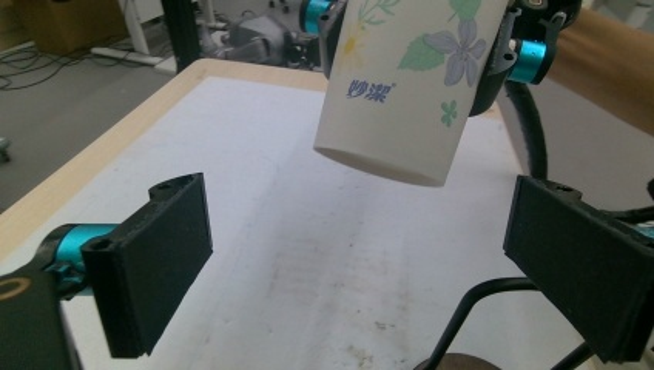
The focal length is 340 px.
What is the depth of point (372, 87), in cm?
11.7
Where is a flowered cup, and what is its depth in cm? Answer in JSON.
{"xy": [414, 42], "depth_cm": 11.2}
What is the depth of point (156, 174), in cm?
39.4
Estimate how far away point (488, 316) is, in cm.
28.3
